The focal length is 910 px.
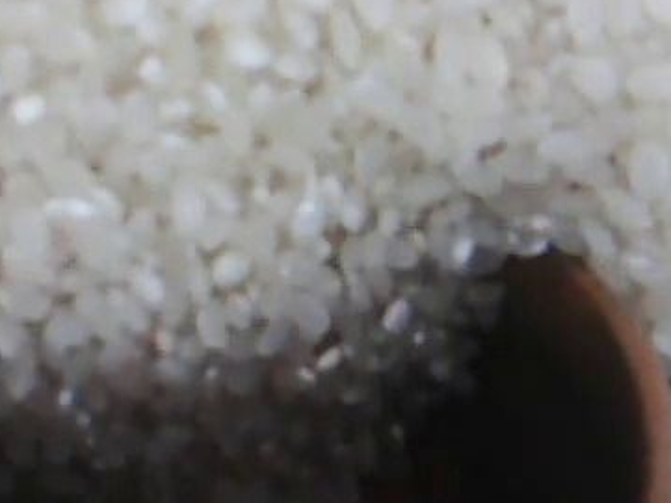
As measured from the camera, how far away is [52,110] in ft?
0.23

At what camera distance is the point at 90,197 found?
0.07 m

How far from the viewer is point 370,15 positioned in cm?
7.4

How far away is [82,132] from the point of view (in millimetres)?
72

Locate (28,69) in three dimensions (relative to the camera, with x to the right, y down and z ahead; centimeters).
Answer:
(-2.4, -1.4, 6.8)

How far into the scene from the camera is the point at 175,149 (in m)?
0.07

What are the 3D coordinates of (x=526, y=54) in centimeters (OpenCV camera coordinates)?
(1.6, -1.7, 7.9)

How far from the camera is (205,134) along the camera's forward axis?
0.246 feet

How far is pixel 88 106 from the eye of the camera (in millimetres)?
71

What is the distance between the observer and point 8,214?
0.07 m

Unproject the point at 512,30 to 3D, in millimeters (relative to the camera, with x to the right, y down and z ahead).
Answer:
(15, -19, 78)

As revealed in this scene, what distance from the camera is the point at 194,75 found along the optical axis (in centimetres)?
7.2
